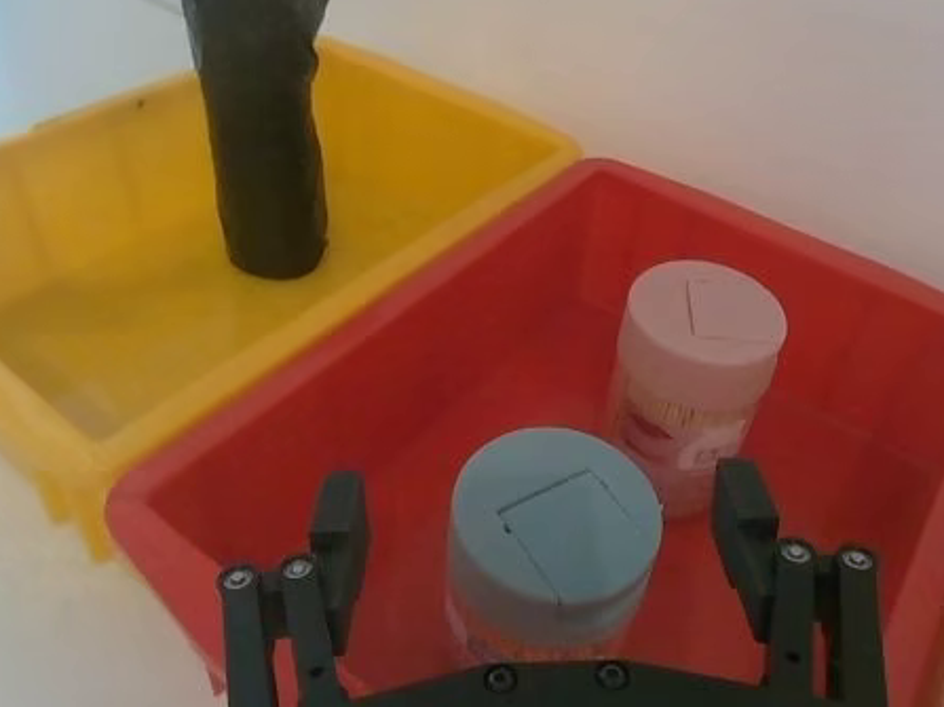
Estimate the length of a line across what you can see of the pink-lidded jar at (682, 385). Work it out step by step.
True size ≈ 4.6 cm
Endpoints: (617, 362), (757, 411)
Apparent size = √((757 − 617)² + (411 − 362)²) = 148 px
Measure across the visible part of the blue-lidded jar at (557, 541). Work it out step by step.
True size ≈ 4.8 cm
Endpoints: (448, 541), (659, 541)
Apparent size = 659 − 448 = 211 px
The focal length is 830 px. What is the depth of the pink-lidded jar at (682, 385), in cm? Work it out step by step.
Distance = focal length × true size / apparent size = 830 × 4.6 / 148 = 25.8 cm
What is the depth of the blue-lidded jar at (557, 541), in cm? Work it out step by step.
Distance = focal length × true size / apparent size = 830 × 4.8 / 211 = 18.9 cm
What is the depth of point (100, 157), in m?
0.35
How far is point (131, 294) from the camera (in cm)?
36.1
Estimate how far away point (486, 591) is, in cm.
18.2
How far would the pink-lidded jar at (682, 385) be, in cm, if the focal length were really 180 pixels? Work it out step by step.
Distance = focal length × true size / apparent size = 180 × 4.6 / 148 = 5.6 cm
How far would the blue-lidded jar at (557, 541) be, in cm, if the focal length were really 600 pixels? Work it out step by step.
Distance = focal length × true size / apparent size = 600 × 4.8 / 211 = 13.6 cm
